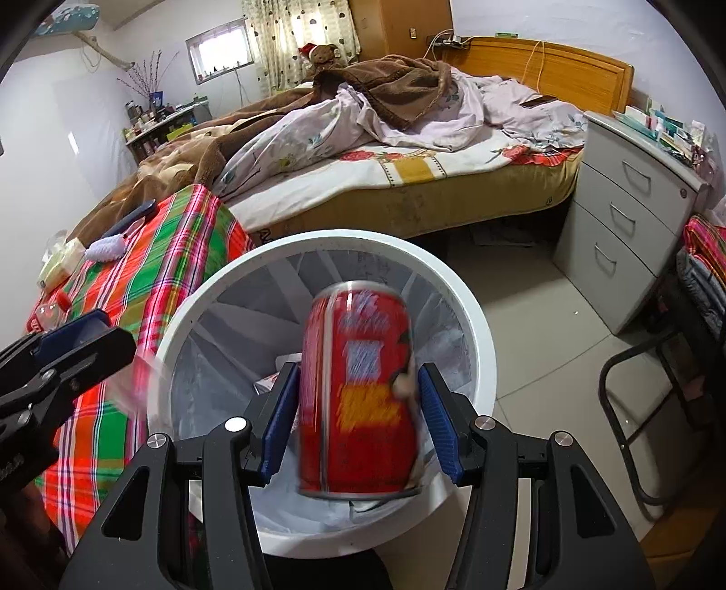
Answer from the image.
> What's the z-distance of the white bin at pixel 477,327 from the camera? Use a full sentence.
The white bin at pixel 477,327 is at a depth of 15.3 centimetres.
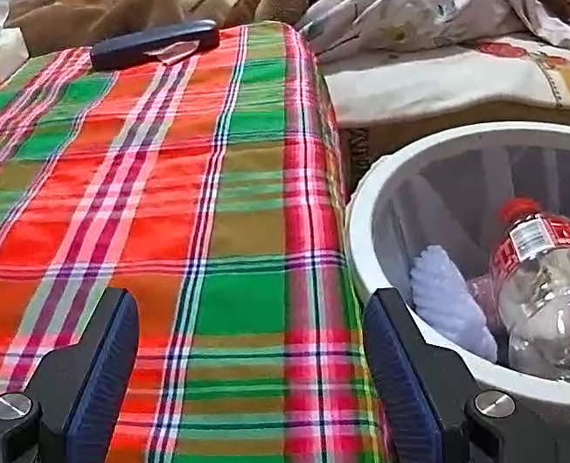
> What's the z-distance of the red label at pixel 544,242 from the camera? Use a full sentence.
The red label at pixel 544,242 is at a depth of 24.8 centimetres.
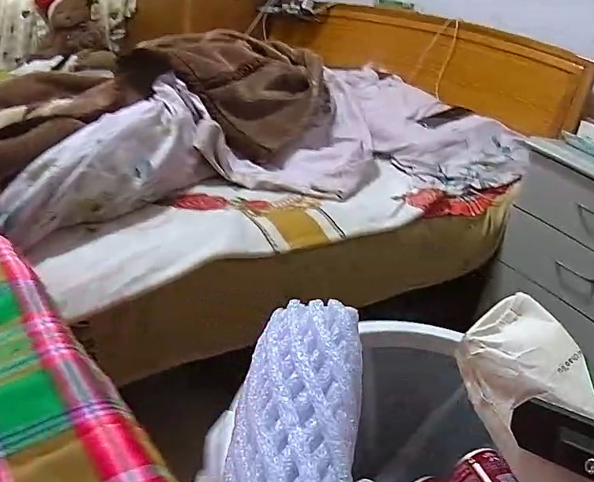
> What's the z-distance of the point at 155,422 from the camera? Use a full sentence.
The point at 155,422 is at a depth of 68.1 centimetres.
